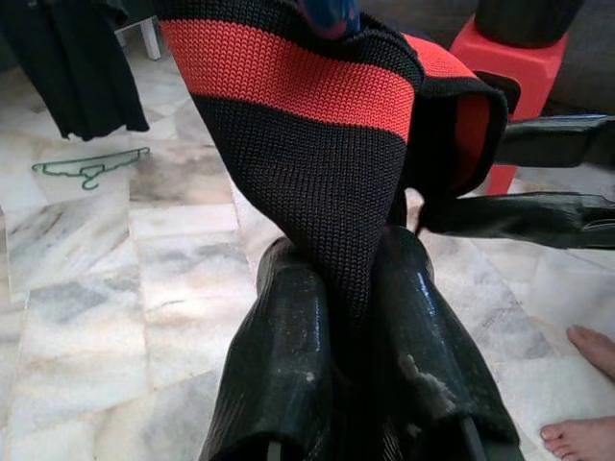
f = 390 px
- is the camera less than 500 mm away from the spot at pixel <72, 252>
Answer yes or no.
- no
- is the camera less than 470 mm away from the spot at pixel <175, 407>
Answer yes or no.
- no
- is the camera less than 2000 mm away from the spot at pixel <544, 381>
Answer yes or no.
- yes
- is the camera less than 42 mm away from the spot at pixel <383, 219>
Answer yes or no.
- no
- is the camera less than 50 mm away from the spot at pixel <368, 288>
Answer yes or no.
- no
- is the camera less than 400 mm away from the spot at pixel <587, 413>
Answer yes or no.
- no
